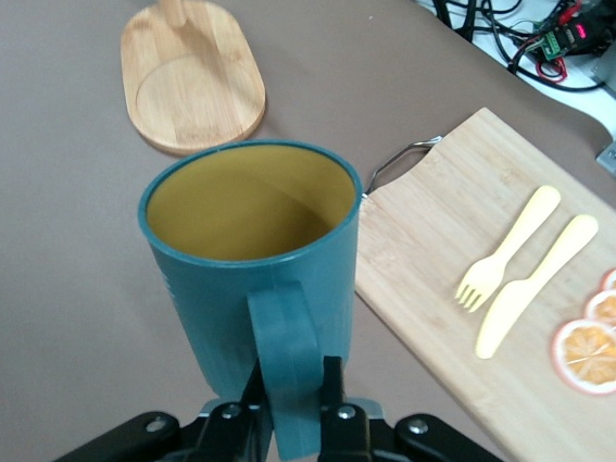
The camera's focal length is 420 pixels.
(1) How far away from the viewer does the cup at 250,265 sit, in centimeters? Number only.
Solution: 13.3
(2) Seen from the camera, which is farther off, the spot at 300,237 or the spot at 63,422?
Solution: spot at 63,422
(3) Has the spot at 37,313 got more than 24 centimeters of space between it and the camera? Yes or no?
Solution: Yes.
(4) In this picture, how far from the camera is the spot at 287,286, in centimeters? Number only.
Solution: 13.7
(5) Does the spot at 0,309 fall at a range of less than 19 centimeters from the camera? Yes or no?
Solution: No.
